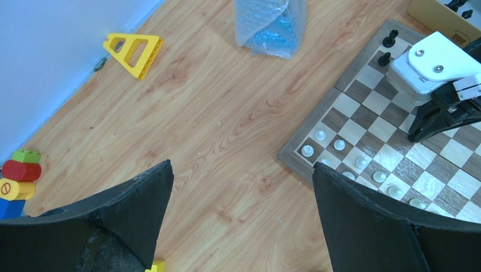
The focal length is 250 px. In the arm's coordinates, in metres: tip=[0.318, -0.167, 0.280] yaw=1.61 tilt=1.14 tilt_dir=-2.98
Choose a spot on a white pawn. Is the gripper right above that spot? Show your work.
White pawn: at (308, 150)
Where the gripper would land: (285, 185)
Error right in the image ≈ 0.040 m
Error up in the image ≈ 0.050 m
Image right, in the arm's axes = (cos(yaw), sin(yaw)) = (cos(1.61), sin(1.61)) = (-0.039, 0.999)
Image up, in the arm's axes = (-sin(yaw), cos(yaw)) = (-0.999, -0.039)
Move = error right × image right + error up × image up = 0.040 × (-0.039, 0.999) + 0.050 × (-0.999, -0.039) = (-0.052, 0.038) m
Target = tip + move = (0.318, -0.167) + (-0.052, 0.038) = (0.266, -0.129) m
Distance to move = √((-0.052)² + 0.038²) = 0.064 m
Lined up (within 0.02 m)? 0.064 ≥ 0.02, so no
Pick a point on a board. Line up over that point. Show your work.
Board: at (363, 114)
Where the gripper would land: (285, 185)
Error right in the image ≈ 0.123 m
Error up in the image ≈ 0.102 m
Image right, in the arm's axes = (cos(yaw), sin(yaw)) = (cos(1.61), sin(1.61)) = (-0.039, 0.999)
Image up, in the arm's axes = (-sin(yaw), cos(yaw)) = (-0.999, -0.039)
Move = error right × image right + error up × image up = 0.123 × (-0.039, 0.999) + 0.102 × (-0.999, -0.039) = (-0.107, 0.119) m
Target = tip + move = (0.318, -0.167) + (-0.107, 0.119) = (0.211, -0.048) m
Distance to move = √((-0.107)² + 0.119²) = 0.160 m
Lined up before the move (within 0.02 m)? 0.160 ≥ 0.02, so no
